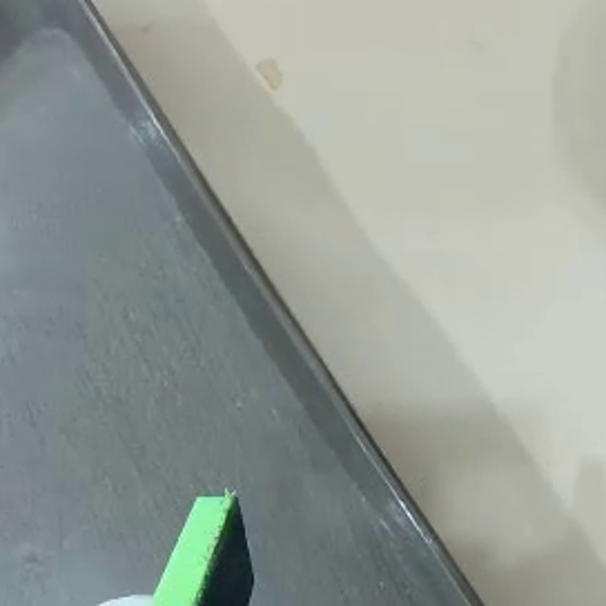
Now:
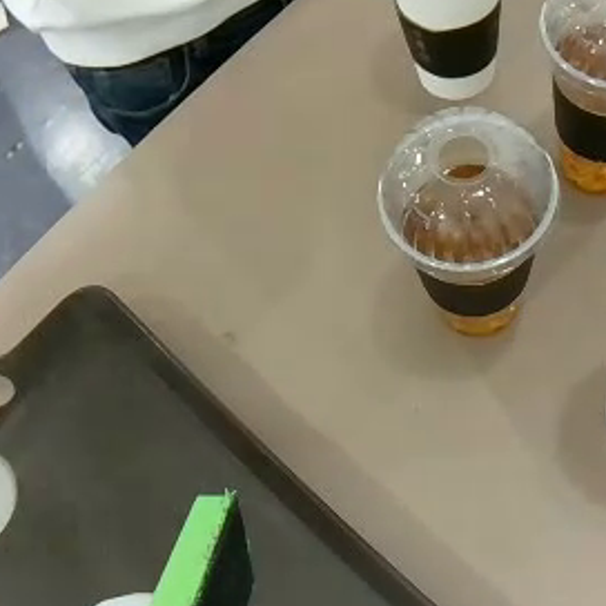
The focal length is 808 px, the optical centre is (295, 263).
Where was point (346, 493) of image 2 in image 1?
[440, 428]
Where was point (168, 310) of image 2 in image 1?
[171, 9]
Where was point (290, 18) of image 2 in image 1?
out of view
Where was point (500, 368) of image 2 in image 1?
out of view
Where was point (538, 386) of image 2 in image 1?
out of view
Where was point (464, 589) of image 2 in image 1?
out of view
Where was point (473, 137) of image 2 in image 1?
out of view
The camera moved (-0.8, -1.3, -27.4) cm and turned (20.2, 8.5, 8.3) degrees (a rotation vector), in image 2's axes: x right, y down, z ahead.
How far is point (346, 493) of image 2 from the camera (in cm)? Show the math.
Same point in image 1: (440, 428)
Lens distortion: too large to triangulate
Depth by eye: about 49.7 cm
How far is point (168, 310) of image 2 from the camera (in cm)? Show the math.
Same point in image 1: (171, 9)
Lens distortion: too large to triangulate
Depth by eye: about 58.2 cm
